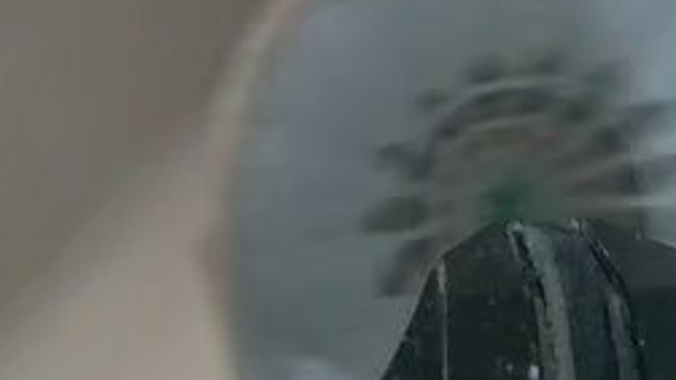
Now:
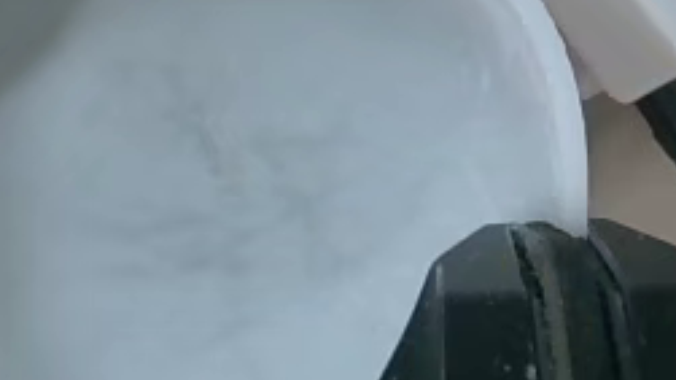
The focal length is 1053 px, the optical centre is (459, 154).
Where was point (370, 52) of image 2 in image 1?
out of view
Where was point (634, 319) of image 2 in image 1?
on the gripper
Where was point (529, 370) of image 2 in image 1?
on the gripper
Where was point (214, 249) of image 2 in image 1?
out of view
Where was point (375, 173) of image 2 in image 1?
out of view
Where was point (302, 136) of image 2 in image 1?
out of view
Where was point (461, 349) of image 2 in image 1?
on the gripper
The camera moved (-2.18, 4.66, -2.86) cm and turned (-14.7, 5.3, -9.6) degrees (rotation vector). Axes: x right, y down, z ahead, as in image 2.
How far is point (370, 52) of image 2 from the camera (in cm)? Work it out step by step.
In image 1: out of view, so can't triangulate
Depth by eye ~ 10.6 cm
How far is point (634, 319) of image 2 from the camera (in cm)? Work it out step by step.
In image 1: it moves with the camera, so can't triangulate
Depth by eye ~ 7.2 cm
